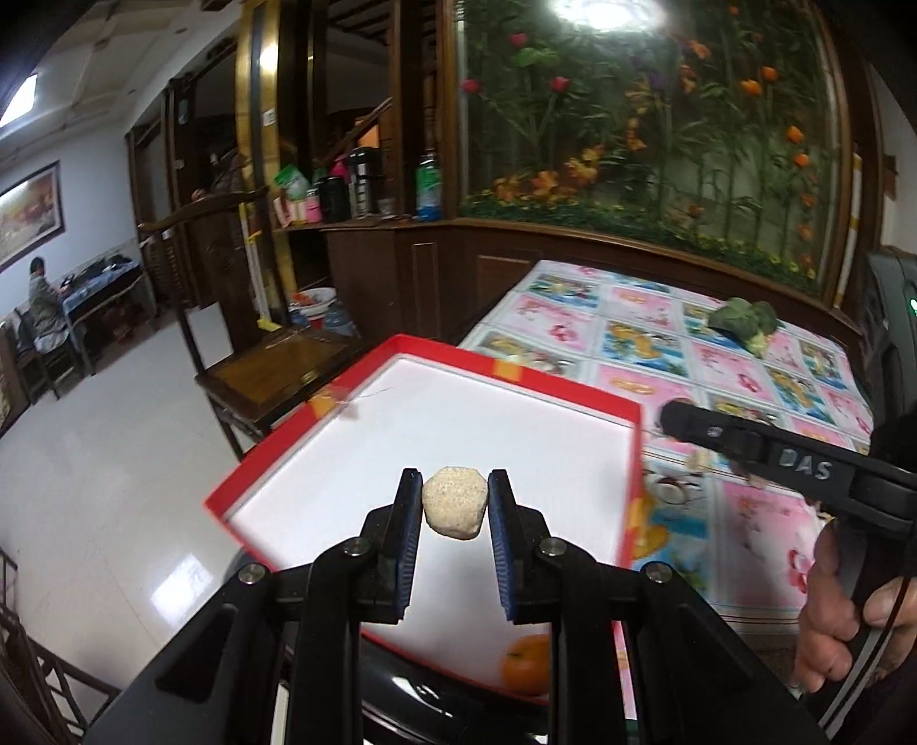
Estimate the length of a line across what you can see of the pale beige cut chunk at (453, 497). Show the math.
Actual size ≈ 2.5 cm
Endpoints: (450, 537), (457, 466)
Size in pixels = √((457 − 450)² + (537 − 466)²) = 71 px
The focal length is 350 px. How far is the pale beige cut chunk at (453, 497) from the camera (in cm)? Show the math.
Depth = focal length × actual size / size in pixels = 350 × 2.5 / 71 = 12.3 cm
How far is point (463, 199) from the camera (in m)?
1.440
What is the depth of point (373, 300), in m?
1.662
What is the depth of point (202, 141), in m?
2.124
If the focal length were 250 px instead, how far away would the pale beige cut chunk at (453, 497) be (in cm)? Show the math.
Depth = focal length × actual size / size in pixels = 250 × 2.5 / 71 = 8.8 cm
